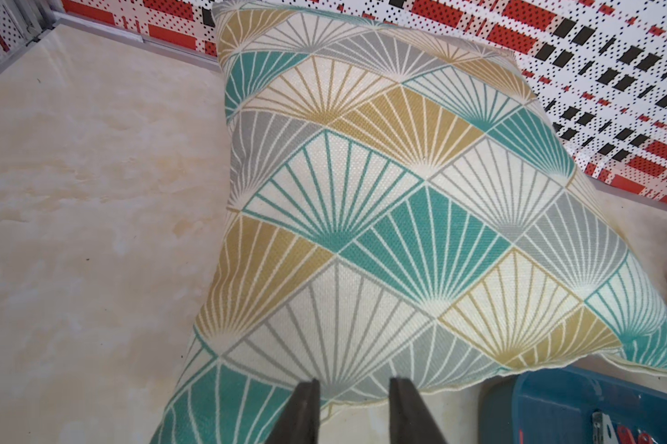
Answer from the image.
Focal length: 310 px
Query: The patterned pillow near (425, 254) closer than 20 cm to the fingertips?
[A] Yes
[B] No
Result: [A]
